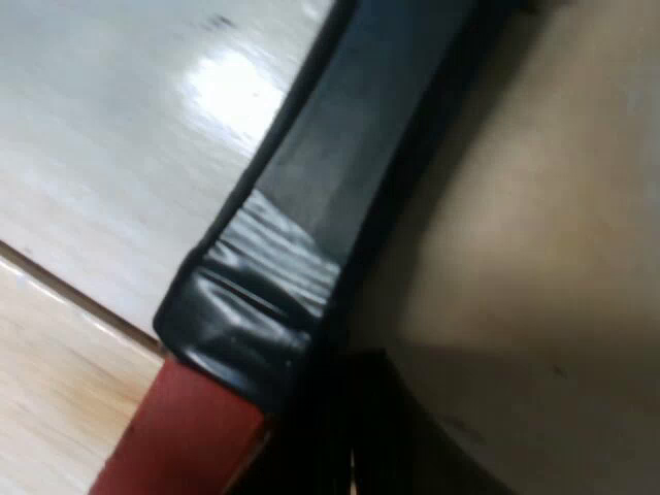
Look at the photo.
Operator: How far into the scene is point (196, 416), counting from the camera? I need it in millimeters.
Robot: Around 92 mm.
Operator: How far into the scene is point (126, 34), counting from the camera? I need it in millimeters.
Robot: Around 100 mm.
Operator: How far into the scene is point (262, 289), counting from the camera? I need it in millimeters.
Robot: Around 90 mm.
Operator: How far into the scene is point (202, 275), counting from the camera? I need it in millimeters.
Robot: Around 90 mm.
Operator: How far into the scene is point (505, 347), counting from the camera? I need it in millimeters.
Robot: Around 103 mm.
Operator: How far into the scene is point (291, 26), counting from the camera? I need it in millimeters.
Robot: Around 94 mm.
